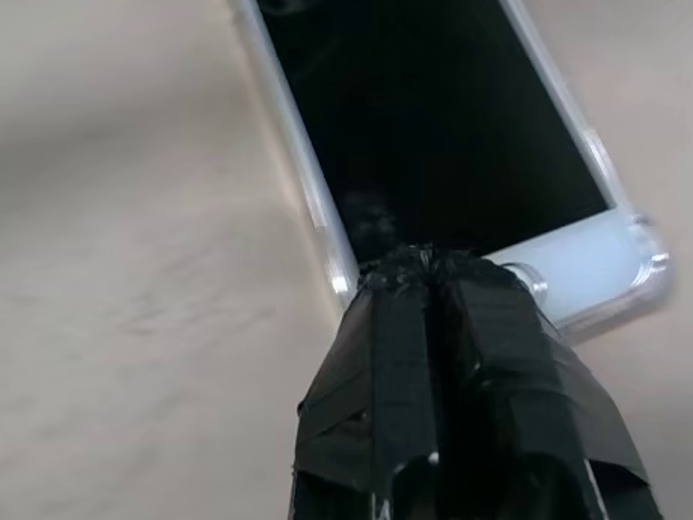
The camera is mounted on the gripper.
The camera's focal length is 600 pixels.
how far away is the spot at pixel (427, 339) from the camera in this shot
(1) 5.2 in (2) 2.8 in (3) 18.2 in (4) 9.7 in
(2) 2.8 in
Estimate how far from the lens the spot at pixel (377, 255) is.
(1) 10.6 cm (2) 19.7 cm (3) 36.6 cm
(1) 10.6 cm
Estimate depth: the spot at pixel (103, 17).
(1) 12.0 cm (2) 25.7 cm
(1) 12.0 cm
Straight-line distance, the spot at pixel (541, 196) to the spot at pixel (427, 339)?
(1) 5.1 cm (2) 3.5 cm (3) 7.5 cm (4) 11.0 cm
(1) 5.1 cm
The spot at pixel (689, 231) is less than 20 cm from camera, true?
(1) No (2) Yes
(2) Yes
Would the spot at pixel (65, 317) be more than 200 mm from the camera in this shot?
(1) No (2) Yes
(1) No
